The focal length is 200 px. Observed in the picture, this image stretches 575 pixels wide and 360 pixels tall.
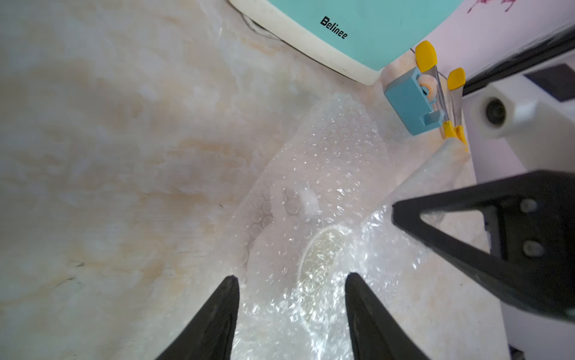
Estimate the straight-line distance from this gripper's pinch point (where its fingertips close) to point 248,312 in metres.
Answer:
0.126

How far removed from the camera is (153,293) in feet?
0.534

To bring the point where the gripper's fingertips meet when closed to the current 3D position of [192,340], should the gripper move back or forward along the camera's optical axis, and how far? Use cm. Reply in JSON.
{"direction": "back", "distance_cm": 3.6}

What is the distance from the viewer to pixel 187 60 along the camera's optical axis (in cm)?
21.3

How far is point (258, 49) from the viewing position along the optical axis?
0.263 metres

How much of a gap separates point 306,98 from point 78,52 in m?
0.237

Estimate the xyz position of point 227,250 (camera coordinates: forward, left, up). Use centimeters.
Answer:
(19.7, 6.0, -6.9)

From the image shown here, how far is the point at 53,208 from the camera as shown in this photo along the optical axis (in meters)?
0.143

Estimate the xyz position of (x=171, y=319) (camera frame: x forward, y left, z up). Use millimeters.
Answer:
(166, 97, -111)

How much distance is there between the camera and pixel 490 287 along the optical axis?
0.116 meters

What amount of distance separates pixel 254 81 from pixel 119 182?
0.172 metres

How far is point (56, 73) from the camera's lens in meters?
0.158

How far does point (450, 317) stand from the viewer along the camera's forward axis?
37.4cm

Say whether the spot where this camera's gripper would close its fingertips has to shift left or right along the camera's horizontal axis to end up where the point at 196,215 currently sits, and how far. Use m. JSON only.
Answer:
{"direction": "left", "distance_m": 0.086}

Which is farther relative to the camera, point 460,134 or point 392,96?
point 460,134

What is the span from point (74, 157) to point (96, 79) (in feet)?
0.215

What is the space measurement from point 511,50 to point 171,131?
37.21 inches

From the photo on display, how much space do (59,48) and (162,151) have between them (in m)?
0.105

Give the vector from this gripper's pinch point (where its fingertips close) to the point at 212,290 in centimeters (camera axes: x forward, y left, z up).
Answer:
(8.9, 6.9, -4.9)

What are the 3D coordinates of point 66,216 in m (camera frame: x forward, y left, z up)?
(0.146, 0.162, -0.028)

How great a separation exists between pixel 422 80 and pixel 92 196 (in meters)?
0.495

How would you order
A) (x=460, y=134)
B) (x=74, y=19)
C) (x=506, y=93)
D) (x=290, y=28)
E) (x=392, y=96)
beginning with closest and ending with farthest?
(x=506, y=93), (x=74, y=19), (x=290, y=28), (x=392, y=96), (x=460, y=134)

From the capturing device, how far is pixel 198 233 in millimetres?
187

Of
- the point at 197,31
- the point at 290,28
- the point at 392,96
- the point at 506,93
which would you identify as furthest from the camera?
the point at 392,96

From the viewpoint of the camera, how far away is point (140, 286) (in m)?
0.160

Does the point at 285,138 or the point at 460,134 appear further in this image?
the point at 460,134
